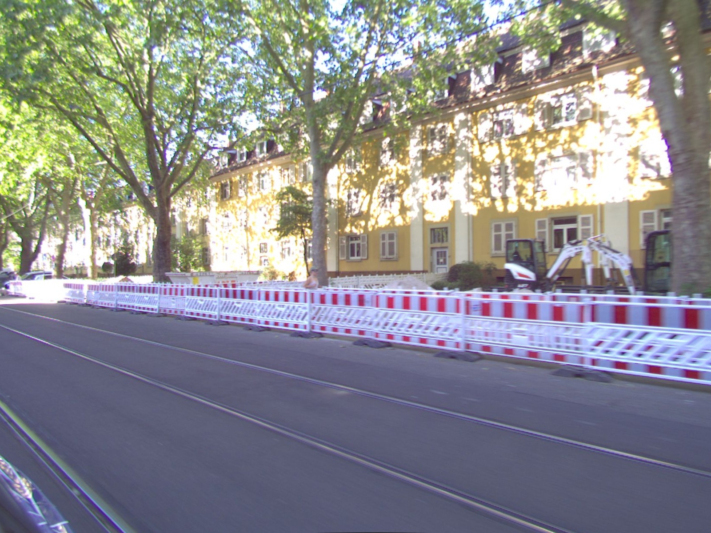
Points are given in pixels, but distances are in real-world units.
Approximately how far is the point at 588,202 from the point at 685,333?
14.6 meters

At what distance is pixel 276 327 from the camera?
1125cm

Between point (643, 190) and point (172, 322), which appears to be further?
point (643, 190)

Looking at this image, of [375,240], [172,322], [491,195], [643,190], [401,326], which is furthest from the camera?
[375,240]

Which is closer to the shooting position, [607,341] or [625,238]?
[607,341]

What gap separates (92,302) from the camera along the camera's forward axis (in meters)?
21.1

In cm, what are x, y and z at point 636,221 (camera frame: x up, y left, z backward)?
(185, -1197, -1837)

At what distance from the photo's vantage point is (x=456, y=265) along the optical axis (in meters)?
24.3

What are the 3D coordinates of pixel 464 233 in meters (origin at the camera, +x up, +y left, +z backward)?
(1.77, -5.95, -23.96)

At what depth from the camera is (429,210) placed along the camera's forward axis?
2562 cm

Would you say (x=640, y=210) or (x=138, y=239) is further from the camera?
(x=138, y=239)

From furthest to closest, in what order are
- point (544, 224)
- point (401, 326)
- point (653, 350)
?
1. point (544, 224)
2. point (401, 326)
3. point (653, 350)

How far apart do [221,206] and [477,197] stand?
26618 millimetres

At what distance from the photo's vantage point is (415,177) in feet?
86.1

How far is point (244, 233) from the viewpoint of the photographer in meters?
39.4

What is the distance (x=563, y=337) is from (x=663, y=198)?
13845 mm

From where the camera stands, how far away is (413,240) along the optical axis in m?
26.3

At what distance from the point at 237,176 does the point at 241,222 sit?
404 centimetres

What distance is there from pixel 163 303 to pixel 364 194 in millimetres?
14784

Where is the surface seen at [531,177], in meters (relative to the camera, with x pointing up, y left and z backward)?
(4.29, -8.73, -21.55)

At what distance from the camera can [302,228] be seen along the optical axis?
2774cm

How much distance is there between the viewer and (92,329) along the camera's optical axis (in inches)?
497

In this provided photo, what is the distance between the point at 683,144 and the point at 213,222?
40331 millimetres
